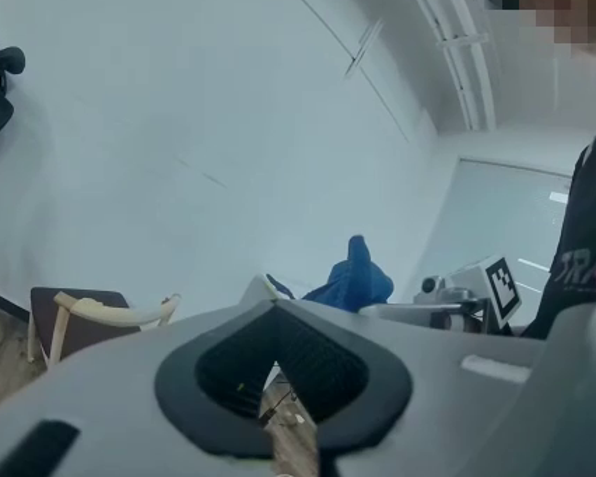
Of point (440, 134) and point (343, 242), which sits deeper in the scene?
=> Point (440, 134)
Of point (427, 213) and point (143, 190), which sits deeper in the scene?
=> Point (427, 213)
Of point (102, 126) and point (332, 77), which sits deeper in the scene?
=> Point (332, 77)
Depth reading at point (343, 144)? Report lengths in cm.
=> Approx. 117.4 cm
Compute the norm of the vector from point (440, 134) to point (343, 144). Report lengths in cm.
=> Approx. 147.6 cm
How far is point (102, 126) located from point (427, 213)? Report lengths in cm.
=> Approx. 247.8 cm
What is the distance between point (143, 190) and point (332, 77), measured point to point? Report lengths in cm.
=> Approx. 113.3 cm
